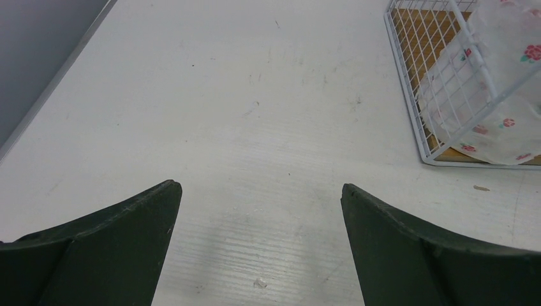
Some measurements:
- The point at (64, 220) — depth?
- 206 mm
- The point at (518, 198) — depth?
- 222 mm
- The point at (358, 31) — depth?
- 312 mm
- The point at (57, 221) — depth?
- 205 mm
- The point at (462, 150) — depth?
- 218 mm
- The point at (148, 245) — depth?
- 112 mm
